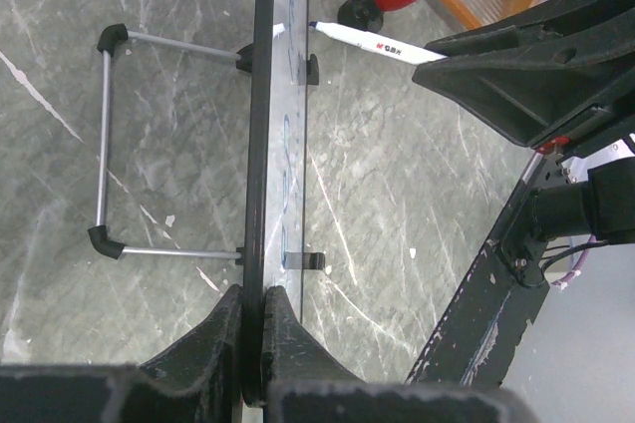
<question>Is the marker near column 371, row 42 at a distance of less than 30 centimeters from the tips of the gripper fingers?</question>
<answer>yes</answer>
